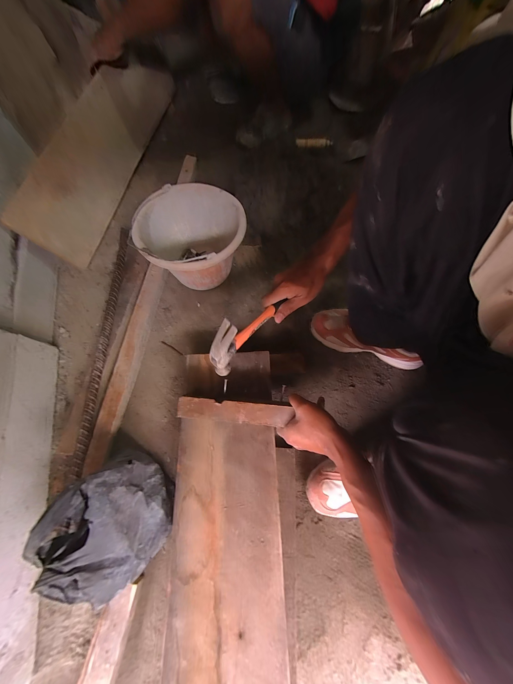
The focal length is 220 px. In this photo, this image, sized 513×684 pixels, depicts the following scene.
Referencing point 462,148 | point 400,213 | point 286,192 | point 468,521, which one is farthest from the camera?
point 286,192

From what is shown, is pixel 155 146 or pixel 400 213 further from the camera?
pixel 155 146

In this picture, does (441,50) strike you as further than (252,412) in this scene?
Yes

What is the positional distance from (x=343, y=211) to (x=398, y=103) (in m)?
0.173

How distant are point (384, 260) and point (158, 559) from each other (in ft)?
2.110

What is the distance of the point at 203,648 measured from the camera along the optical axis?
321 millimetres

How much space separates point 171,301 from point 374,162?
0.539 m

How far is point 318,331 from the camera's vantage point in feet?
1.787

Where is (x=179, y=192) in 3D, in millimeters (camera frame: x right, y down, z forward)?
(-191, -371, 541)

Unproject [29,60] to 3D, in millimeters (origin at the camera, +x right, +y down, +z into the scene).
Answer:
(-648, -803, 623)

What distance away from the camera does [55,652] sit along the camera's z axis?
37.8 cm

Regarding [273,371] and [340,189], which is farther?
[340,189]

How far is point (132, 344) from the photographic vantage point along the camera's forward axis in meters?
0.511

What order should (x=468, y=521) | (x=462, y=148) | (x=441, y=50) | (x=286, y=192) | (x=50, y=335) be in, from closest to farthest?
(x=468, y=521)
(x=462, y=148)
(x=50, y=335)
(x=286, y=192)
(x=441, y=50)

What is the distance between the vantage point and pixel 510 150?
165mm

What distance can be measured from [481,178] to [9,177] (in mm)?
931

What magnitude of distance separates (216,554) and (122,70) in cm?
124.6

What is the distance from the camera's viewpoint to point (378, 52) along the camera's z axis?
0.826 m

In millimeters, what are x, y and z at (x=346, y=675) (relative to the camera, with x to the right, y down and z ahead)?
(153, 570, 373)

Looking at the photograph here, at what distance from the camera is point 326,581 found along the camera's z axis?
1.356 feet

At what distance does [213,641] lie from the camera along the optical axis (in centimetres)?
32.4

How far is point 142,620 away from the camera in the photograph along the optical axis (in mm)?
391

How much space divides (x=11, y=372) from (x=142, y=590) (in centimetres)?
49.0
